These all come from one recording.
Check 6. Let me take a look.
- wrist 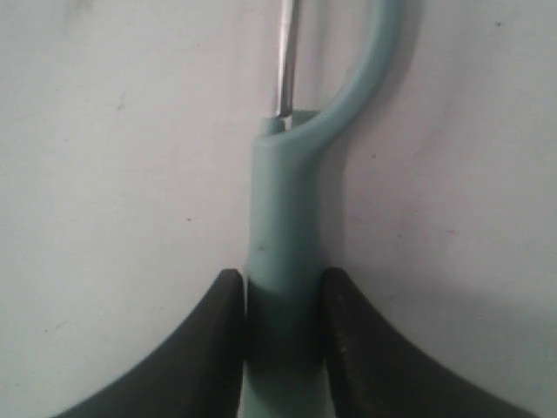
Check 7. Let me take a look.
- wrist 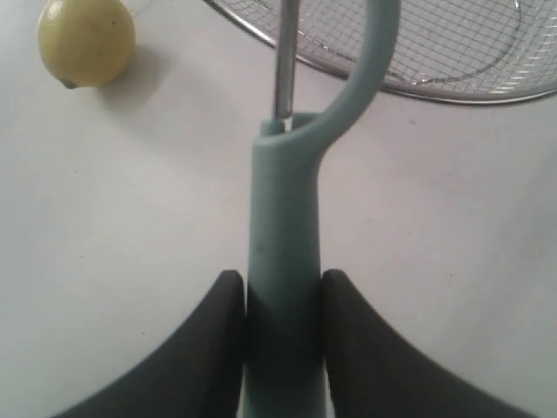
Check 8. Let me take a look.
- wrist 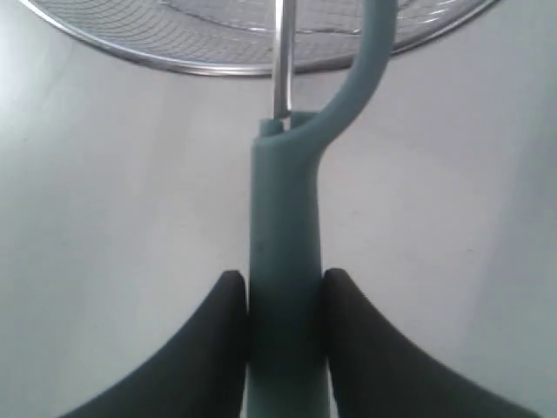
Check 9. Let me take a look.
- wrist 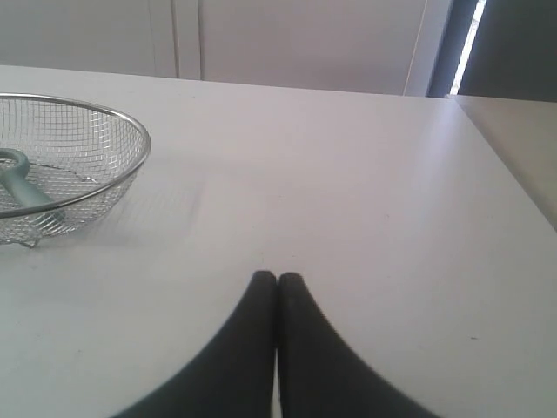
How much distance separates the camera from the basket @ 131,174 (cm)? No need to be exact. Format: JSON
{"answer_cm": 35}

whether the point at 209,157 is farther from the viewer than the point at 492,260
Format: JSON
{"answer": true}

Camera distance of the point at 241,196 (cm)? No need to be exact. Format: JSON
{"answer_cm": 45}

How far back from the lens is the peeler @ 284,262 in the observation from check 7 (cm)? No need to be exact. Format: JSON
{"answer_cm": 11}

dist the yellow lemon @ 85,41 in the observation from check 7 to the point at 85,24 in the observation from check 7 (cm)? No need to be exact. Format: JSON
{"answer_cm": 1}

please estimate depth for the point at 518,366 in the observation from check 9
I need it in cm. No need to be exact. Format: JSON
{"answer_cm": 29}

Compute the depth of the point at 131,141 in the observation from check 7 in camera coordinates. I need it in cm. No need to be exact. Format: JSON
{"answer_cm": 30}

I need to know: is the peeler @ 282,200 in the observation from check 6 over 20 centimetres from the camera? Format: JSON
{"answer": false}

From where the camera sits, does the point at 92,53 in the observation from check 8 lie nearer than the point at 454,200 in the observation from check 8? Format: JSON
{"answer": false}

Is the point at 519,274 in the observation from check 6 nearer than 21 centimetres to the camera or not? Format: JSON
{"answer": true}

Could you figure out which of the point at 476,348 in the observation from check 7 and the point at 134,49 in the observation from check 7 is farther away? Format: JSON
{"answer": "point at 134,49 in the observation from check 7"}

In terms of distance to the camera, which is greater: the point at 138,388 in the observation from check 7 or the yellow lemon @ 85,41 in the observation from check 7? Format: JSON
{"answer": "yellow lemon @ 85,41 in the observation from check 7"}

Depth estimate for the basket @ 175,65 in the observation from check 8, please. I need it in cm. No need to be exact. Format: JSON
{"answer_cm": 19}

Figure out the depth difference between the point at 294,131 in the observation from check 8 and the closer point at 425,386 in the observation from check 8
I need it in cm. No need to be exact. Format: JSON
{"answer_cm": 5}

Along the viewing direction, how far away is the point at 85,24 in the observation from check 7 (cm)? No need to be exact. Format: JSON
{"answer_cm": 27}

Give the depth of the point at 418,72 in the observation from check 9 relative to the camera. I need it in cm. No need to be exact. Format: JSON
{"answer_cm": 97}

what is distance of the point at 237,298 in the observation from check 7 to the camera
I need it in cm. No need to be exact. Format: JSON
{"answer_cm": 11}

